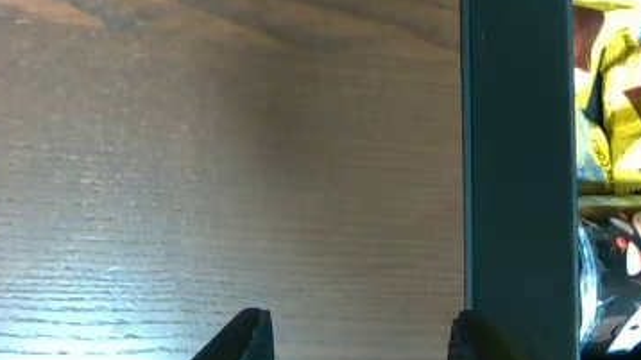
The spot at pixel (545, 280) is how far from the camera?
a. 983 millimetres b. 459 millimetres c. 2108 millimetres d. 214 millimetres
d
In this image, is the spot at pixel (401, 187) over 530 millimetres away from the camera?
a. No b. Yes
a
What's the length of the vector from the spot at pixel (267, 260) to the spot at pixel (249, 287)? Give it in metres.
0.013 metres
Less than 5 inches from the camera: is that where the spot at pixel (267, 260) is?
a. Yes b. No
b
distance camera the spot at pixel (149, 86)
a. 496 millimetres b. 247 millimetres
b
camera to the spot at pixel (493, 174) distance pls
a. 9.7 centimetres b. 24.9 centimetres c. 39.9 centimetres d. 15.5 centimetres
b
